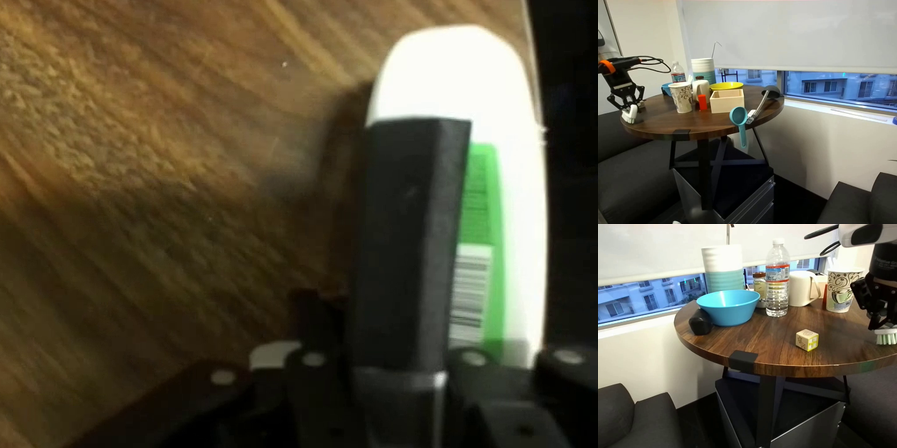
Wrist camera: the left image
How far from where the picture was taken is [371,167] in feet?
0.414

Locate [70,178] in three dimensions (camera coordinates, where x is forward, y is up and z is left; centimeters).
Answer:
(19.5, 1.5, 7.1)

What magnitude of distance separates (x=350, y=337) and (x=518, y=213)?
5.0 centimetres

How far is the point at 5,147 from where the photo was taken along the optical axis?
0.641 ft

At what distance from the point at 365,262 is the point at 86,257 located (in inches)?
4.11

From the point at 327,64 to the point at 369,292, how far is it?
0.301 feet

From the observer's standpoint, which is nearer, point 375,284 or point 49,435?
point 375,284

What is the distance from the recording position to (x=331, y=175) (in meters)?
0.193

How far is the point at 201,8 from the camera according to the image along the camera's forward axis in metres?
0.195

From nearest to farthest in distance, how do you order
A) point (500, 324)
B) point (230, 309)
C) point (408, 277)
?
point (408, 277) → point (500, 324) → point (230, 309)

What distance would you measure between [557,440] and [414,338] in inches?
1.19

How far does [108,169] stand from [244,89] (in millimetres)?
48

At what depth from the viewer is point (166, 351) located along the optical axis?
193 millimetres

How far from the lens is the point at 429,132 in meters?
0.123

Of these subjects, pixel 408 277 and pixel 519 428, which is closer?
pixel 519 428

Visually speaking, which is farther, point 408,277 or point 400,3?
point 400,3

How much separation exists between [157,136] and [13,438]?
0.106 m

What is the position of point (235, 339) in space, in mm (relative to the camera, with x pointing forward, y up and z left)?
(192, -35, 19)

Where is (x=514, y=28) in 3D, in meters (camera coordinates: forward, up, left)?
(0.191, 0.054, -0.059)

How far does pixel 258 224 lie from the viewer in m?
0.193

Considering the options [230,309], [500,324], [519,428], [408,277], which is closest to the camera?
[519,428]

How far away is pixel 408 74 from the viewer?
5.13 inches

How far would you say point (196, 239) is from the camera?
19.3 cm
